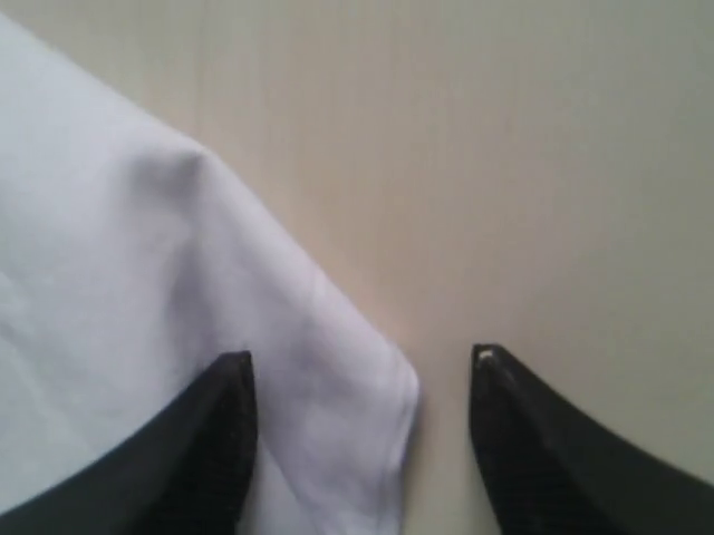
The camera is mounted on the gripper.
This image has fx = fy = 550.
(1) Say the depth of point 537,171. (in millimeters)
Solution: 105
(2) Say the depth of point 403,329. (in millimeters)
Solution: 123
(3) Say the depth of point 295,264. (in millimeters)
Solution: 120
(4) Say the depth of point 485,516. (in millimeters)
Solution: 135
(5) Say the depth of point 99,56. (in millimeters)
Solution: 116
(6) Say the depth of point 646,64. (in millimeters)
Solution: 95
